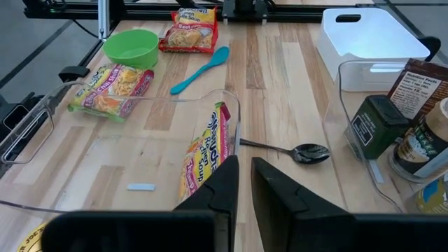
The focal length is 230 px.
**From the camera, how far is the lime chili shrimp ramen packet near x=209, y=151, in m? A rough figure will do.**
Around 0.25 m.

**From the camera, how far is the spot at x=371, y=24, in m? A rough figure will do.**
Around 0.52 m.

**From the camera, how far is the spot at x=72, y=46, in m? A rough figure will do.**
Around 2.21 m.

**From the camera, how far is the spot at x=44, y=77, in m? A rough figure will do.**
Around 1.90 m.

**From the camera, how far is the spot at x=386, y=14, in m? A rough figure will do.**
Around 0.49 m.

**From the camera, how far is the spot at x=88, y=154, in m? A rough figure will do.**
Around 0.36 m.

